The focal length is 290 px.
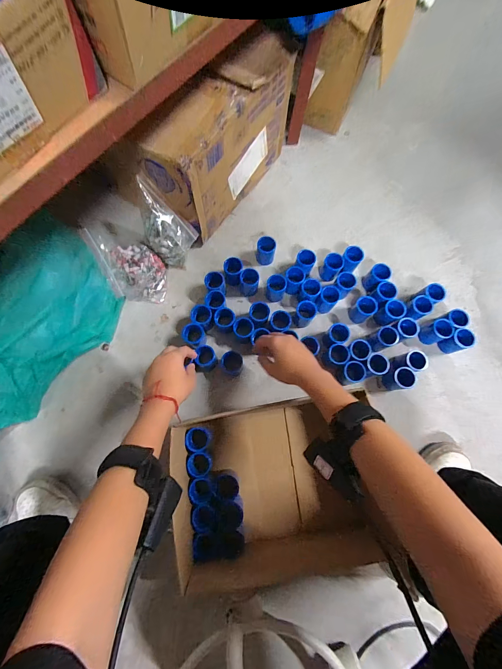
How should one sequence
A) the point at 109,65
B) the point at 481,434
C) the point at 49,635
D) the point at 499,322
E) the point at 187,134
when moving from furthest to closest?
1. the point at 499,322
2. the point at 481,434
3. the point at 187,134
4. the point at 109,65
5. the point at 49,635

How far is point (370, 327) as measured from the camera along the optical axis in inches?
23.74

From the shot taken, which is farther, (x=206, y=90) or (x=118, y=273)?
(x=118, y=273)

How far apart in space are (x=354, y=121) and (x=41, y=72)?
0.71 m

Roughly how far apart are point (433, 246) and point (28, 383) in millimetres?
835

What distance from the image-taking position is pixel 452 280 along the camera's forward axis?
0.62 metres

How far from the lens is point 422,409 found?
56.8 centimetres

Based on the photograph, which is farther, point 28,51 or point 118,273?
point 118,273

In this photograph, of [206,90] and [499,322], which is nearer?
[206,90]

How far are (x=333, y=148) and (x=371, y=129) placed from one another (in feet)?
0.37

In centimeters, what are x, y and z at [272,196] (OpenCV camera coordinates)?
(5.0, -32.3, 68.2)

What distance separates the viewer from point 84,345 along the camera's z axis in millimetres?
559

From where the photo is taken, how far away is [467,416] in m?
0.57

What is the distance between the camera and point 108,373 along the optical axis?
0.58 meters

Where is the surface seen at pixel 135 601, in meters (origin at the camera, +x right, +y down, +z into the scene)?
(-0.181, 0.420, 0.459)

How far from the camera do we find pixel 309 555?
0.49 m

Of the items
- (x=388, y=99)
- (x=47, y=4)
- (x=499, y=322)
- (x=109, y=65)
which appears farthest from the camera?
(x=388, y=99)

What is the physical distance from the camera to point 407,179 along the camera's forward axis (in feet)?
2.31

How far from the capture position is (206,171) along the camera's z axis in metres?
0.48

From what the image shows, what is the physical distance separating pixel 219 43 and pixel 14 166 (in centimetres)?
28.7

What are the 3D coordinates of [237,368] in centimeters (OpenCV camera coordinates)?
(-2.6, 6.3, 54.8)

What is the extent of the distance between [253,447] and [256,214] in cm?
49.8

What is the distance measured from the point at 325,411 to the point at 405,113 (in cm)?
83.0
